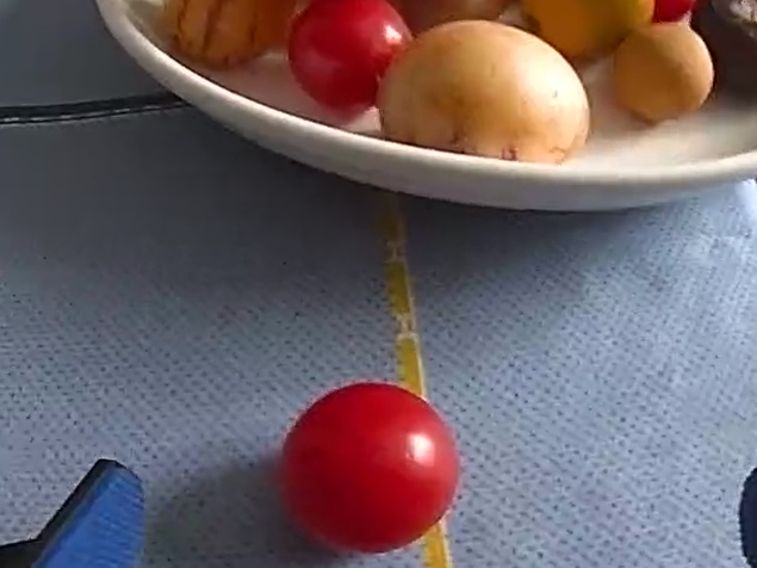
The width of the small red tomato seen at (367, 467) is 3.0 centimetres.
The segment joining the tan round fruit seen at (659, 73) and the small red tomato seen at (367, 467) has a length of 12.9 centimetres.
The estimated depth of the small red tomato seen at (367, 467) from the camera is 11.3 centimetres.
